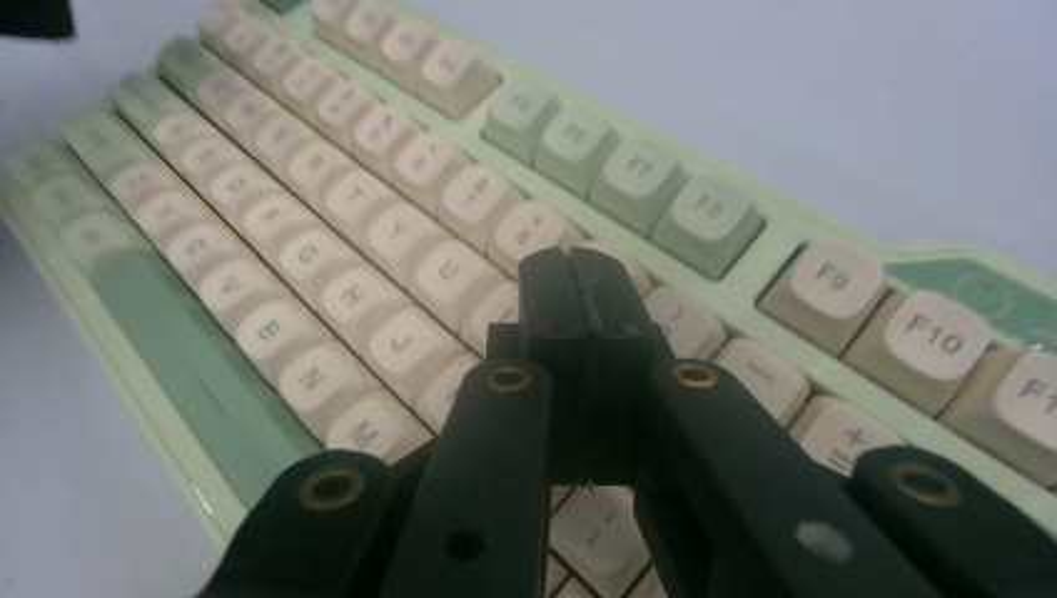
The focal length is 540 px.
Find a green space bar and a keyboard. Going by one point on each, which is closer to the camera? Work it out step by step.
Green space bar: pixel (255, 439), depth ≈ 11.6 cm
Keyboard: pixel (277, 218), depth ≈ 14.3 cm
Compare the depths: 11.6 < 14.3
Closer to the camera: green space bar
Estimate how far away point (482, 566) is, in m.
0.046
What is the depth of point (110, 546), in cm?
13.7
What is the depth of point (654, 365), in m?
0.078
